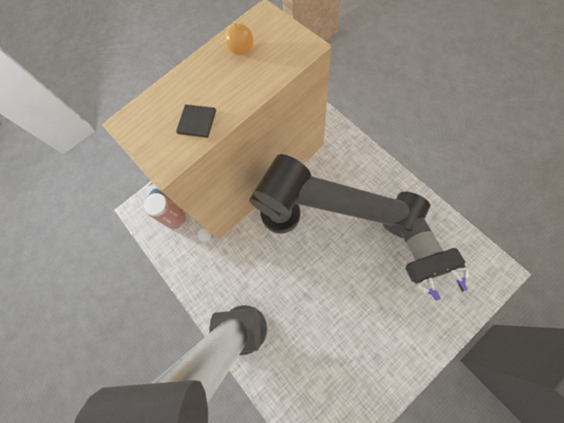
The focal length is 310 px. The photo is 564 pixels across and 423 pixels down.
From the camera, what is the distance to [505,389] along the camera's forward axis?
1276mm

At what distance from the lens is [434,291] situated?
77.2 centimetres

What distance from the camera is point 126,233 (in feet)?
6.161

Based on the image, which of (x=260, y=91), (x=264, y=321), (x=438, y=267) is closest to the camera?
(x=260, y=91)

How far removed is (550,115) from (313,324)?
204.3 cm

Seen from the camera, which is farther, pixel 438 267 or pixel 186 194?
pixel 438 267

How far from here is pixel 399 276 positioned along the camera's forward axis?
896 mm

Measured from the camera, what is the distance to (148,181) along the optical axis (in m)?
1.977

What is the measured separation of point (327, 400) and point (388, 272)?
0.381 meters

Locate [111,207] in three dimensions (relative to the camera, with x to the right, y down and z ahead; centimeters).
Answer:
(-107.1, -2.5, 194.1)

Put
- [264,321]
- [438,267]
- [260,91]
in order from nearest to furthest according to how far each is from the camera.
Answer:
1. [260,91]
2. [438,267]
3. [264,321]

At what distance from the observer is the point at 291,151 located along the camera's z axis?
894mm

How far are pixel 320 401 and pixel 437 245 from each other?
51.0cm

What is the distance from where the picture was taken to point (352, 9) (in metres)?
2.280

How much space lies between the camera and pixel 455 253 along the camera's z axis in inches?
31.13

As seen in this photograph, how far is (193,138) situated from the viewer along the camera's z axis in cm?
62.2

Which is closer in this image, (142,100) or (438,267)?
(142,100)

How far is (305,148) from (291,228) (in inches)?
9.85

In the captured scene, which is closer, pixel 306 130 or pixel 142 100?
pixel 142 100

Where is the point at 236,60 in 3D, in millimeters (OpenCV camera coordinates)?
(-99, -328, 674)

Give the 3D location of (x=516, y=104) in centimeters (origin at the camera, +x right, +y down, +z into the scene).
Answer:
(145.2, -66.0, 191.9)

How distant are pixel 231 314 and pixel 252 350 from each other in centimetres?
9.7

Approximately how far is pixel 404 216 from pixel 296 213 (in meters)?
0.306
